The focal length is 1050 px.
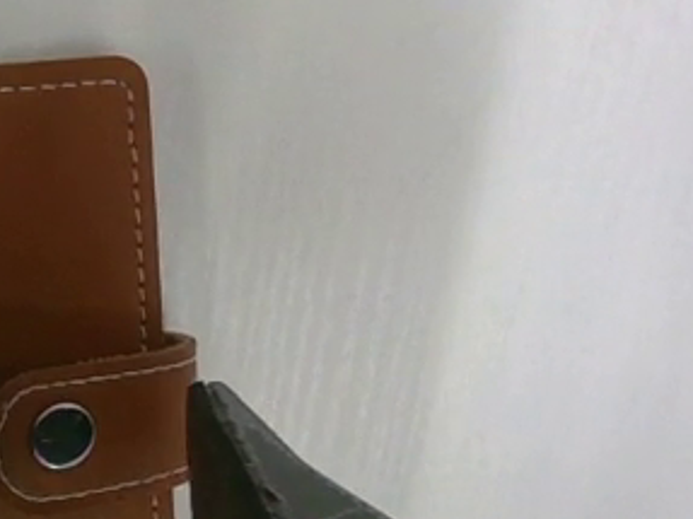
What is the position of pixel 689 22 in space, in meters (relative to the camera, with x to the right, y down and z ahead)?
(0.059, -0.042, 0.206)

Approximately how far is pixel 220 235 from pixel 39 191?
0.035m

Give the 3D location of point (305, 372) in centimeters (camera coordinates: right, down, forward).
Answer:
(-0.8, 2.0, 18.3)

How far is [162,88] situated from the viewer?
6.47 inches

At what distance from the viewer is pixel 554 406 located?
207 mm

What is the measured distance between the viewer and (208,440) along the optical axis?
0.388 feet

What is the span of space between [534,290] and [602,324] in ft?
0.054

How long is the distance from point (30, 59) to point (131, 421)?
0.188 feet

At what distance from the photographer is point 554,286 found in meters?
0.202

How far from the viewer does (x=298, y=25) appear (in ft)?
0.567

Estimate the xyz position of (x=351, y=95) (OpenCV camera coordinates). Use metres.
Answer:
(0.000, -0.027, 0.179)

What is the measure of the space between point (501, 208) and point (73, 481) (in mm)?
91

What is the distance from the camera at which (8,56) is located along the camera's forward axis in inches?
6.00

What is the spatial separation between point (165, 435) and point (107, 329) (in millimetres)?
18

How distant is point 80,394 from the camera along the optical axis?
146mm

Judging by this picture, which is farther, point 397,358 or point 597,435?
point 597,435

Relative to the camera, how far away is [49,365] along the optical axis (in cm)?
15.1

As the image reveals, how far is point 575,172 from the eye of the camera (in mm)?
201

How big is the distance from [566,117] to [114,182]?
0.280 ft

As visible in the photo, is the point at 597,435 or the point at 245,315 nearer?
the point at 245,315
